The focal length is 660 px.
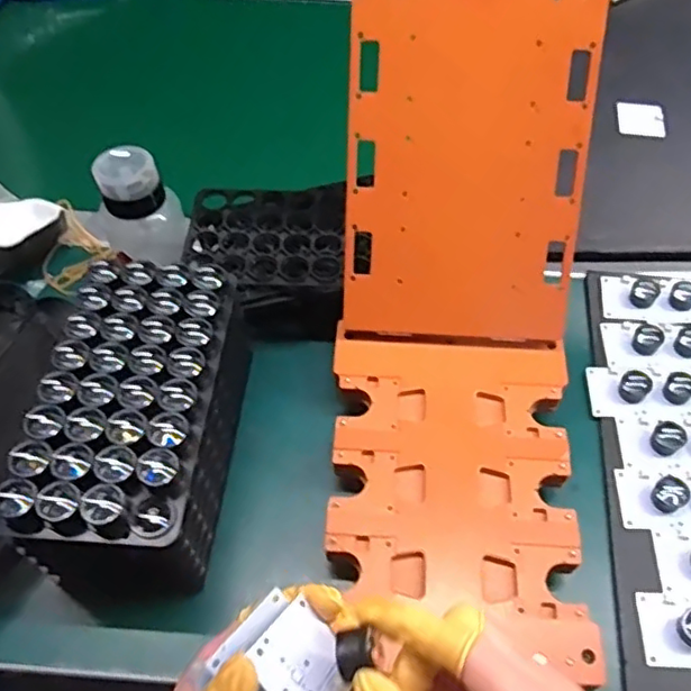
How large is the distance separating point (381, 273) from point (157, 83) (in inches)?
26.79

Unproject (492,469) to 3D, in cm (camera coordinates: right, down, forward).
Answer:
(9.8, 8.3, 43.1)

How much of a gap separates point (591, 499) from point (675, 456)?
0.238 feet

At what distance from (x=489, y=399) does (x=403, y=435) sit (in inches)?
2.67

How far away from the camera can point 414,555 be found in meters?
0.398

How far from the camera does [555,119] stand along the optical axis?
437mm

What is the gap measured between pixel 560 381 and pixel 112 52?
0.776 metres

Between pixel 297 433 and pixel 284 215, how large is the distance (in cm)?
17.3

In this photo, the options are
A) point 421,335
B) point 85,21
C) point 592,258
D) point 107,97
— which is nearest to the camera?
point 421,335

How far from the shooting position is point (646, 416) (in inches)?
18.84

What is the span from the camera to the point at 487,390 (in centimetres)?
46.7

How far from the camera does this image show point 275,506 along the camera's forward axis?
18.37 inches

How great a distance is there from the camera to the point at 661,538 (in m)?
0.425

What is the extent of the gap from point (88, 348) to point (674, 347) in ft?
1.412

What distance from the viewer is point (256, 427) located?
49.0 cm

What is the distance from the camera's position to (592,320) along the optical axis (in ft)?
1.753

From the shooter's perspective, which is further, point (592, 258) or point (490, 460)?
point (592, 258)

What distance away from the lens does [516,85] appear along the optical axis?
43.4 cm

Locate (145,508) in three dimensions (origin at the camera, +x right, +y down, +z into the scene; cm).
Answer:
(-11.0, 9.1, 36.6)

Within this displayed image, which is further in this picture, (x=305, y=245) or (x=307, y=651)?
(x=305, y=245)

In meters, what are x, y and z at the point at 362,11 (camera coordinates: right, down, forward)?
(0.011, -0.210, 0.430)

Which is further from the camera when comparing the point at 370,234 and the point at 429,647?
the point at 370,234

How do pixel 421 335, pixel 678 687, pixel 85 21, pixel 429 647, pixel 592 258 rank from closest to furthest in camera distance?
pixel 429 647, pixel 678 687, pixel 421 335, pixel 592 258, pixel 85 21
